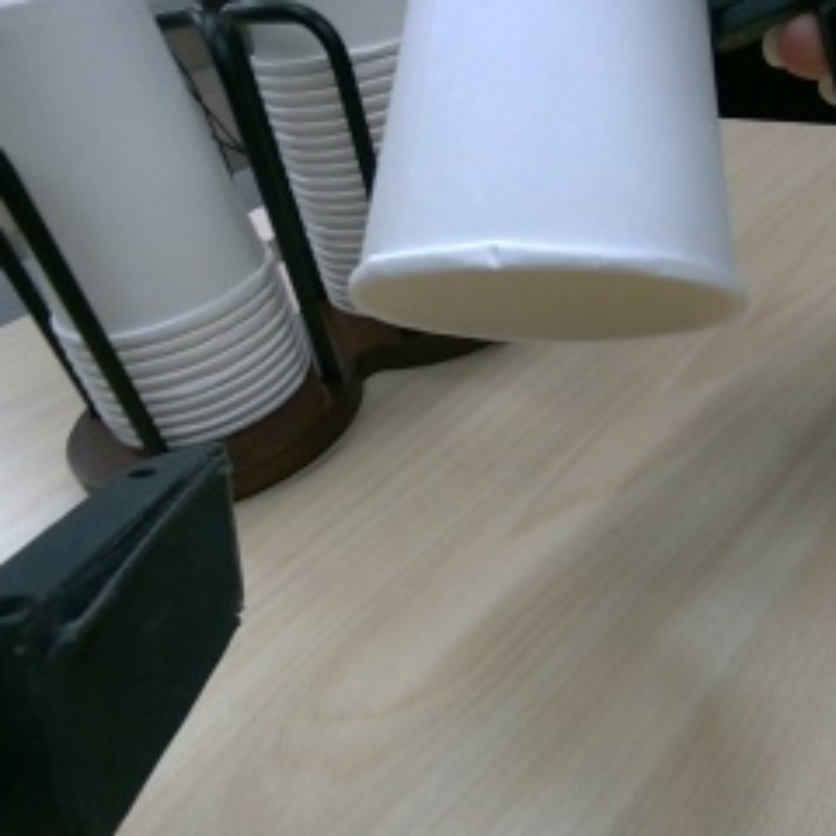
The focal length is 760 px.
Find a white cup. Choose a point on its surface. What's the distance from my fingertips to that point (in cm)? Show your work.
Where the fingertips would meet: at (576, 468), depth ≈ 11.4 cm
White cup: at (552, 235), depth ≈ 12.2 cm
Forward = object depth − fingertip depth = 12.2 − 11.4 = 0.8 cm
Right of the fingertips ≈ -0.3 cm
Down from the fingertips ≈ -3.7 cm
Distance = √(forward² + right² + down²) = √(0.8² + (-0.3)² + (-3.7)²) = 3.8 cm
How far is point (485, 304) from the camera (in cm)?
14.5
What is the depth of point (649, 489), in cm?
22.1
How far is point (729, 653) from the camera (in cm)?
17.3
